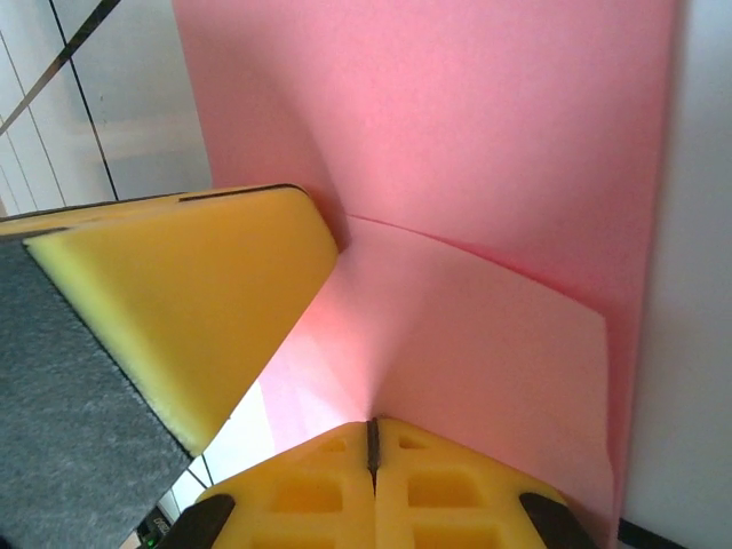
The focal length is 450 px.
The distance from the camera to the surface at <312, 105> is 7.7cm.
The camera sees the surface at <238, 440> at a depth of 16.6cm.
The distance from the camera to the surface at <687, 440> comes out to 5.0cm.
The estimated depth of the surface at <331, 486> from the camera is 7.0cm.
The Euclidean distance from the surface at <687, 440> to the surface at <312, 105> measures 7.1cm.
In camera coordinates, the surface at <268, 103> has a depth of 8.5cm.
